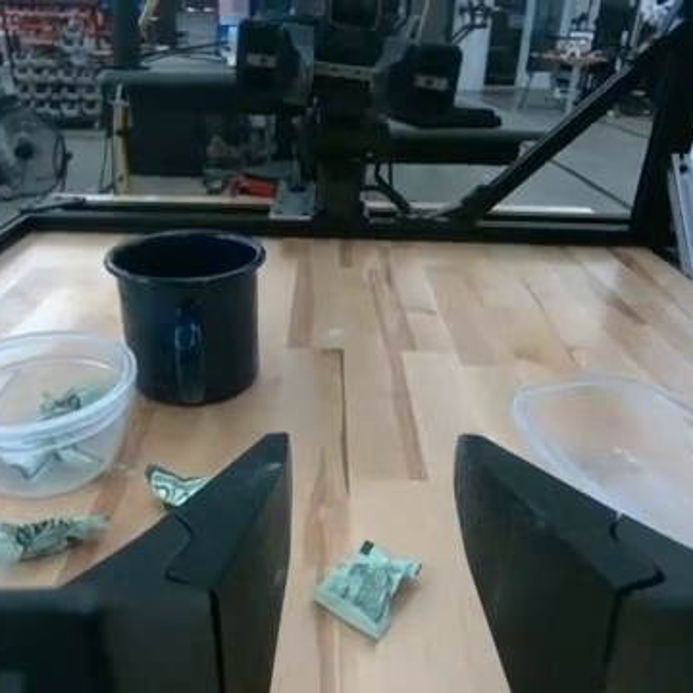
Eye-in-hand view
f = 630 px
Calling sorted(objects, key=lambda o: o.y) on pixel coordinates with y pointing down, which is last, the black mug or the green-and-white packet seen at [359, 588]? The green-and-white packet.
In a left-right flipped copy of this picture, which side would the green-and-white packet seen at [359, 588] be on relative to the black mug, left or right? Left.
If the photo were cut vertically halfway between the green-and-white packet seen at [359, 588] and the black mug, would the black mug be on the left or right piece? Left.
If detections are sorted by top-left-origin y in ascending order, which comes first, the green-and-white packet seen at [359, 588] or the black mug? The black mug.
